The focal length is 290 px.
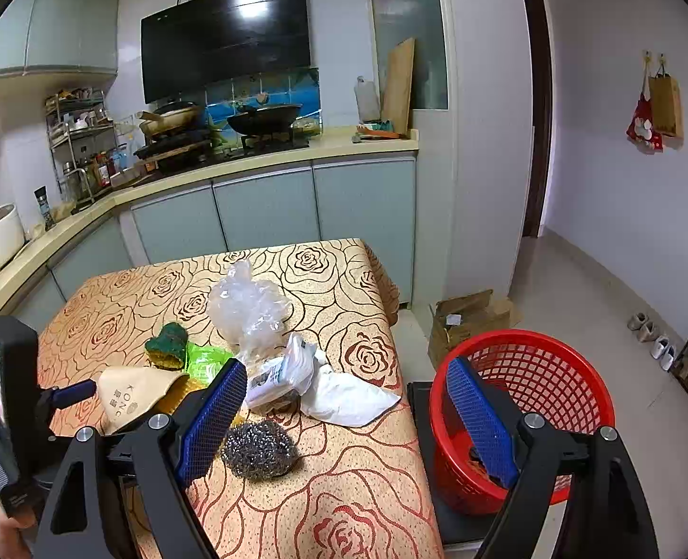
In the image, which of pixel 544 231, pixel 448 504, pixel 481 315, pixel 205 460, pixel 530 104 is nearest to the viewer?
pixel 205 460

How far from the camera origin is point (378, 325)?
322 mm

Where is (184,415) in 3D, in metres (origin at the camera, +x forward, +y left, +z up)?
(0.073, 0.049, -0.041)

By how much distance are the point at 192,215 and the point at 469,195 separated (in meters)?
0.950

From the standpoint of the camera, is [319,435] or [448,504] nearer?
[319,435]

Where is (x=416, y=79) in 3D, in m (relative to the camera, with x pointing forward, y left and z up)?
(0.861, -0.259, 0.727)

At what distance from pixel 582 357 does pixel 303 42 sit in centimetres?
150.7

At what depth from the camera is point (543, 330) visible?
114.9 centimetres

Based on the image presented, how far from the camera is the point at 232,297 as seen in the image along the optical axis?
0.894 feet

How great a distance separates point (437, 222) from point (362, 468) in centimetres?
89.3

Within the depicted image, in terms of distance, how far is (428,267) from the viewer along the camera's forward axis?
3.581 feet

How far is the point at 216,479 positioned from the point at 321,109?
1.541 metres

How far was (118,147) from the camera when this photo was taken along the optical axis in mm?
1099

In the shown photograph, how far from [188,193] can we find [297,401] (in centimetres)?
94.1

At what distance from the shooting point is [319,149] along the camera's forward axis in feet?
3.055

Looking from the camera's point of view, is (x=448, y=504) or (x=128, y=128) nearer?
(x=448, y=504)

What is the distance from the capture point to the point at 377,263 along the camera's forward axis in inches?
22.39

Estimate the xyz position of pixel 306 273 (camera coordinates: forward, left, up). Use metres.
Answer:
(0.432, 0.056, 0.009)

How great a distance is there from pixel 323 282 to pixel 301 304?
0.054 meters

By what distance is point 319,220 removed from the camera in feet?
3.494

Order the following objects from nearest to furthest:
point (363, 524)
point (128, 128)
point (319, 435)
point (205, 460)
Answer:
point (205, 460) < point (363, 524) < point (319, 435) < point (128, 128)

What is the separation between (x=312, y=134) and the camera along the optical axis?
1.352 m

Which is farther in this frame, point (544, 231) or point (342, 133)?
point (544, 231)
